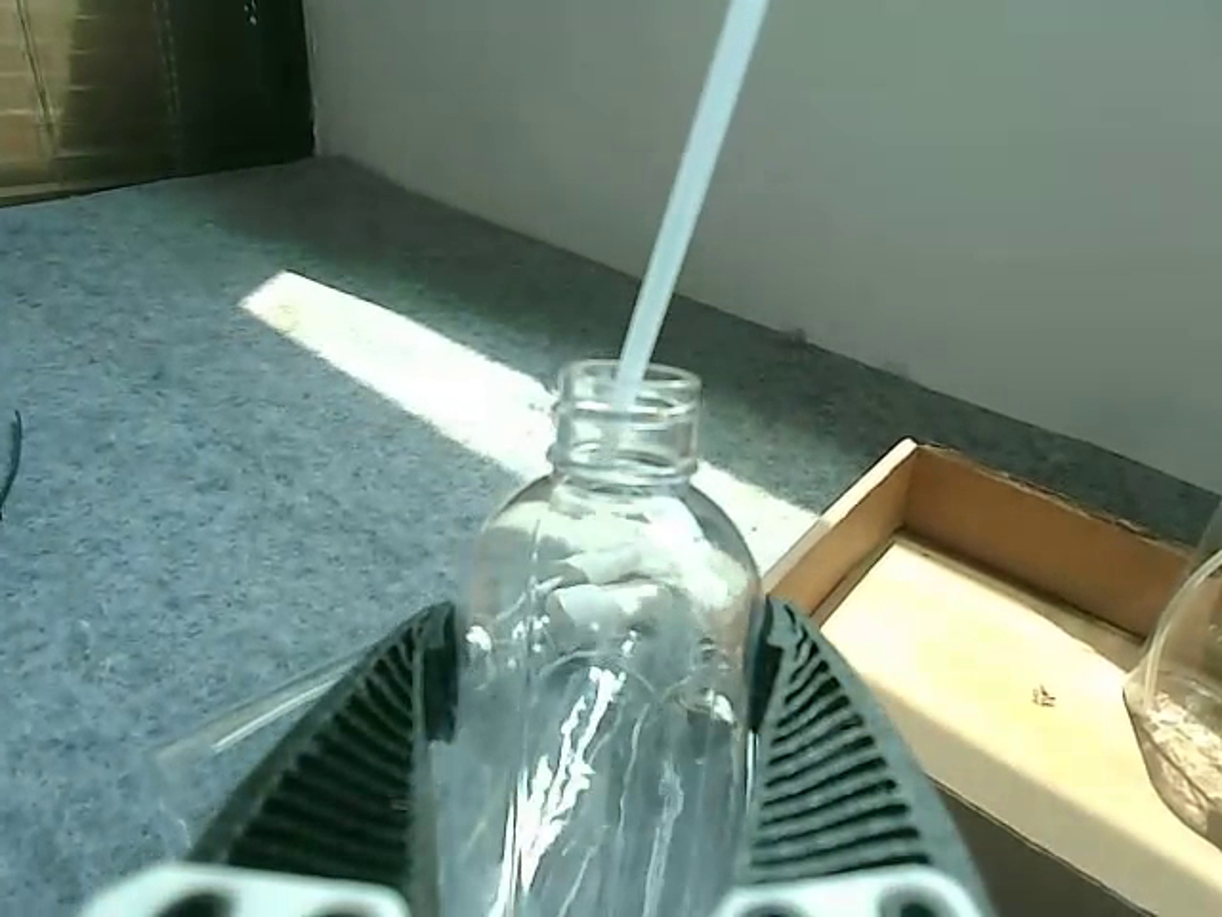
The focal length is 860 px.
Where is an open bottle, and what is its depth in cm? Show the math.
Position in the image: (610, 633)
Opposite edges: (462, 632), (753, 655)
Apparent size = √((753 − 462)² + (655 − 632)²) = 292 px
True size ≈ 4.0 cm
Depth = focal length × true size / apparent size = 860 × 4.0 / 292 = 11.8 cm
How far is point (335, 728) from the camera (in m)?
0.094
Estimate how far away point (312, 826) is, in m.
0.083
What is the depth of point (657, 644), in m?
0.114
